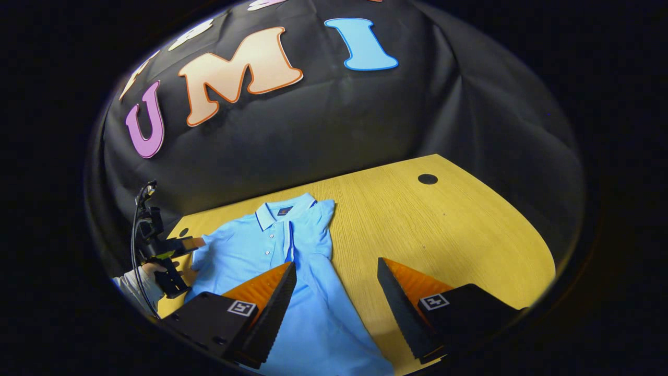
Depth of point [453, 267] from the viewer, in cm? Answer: 18.5
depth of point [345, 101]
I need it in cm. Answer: 38.6
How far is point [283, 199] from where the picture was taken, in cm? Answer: 46.2
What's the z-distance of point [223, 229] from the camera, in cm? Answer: 38.2
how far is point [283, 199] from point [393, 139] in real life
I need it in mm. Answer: 395
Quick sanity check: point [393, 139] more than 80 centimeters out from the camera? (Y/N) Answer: N
